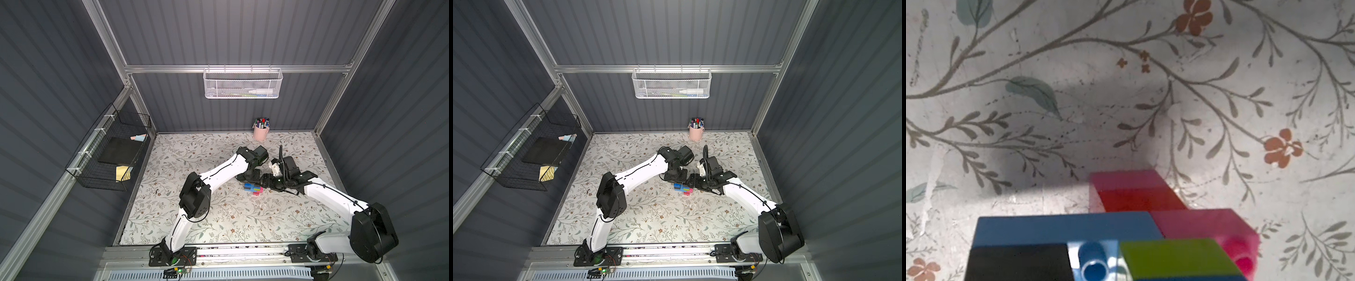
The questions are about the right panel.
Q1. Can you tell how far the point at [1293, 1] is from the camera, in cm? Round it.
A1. Approximately 19 cm.

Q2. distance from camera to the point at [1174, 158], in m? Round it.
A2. Approximately 0.19 m.

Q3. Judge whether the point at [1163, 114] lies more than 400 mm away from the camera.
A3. No.

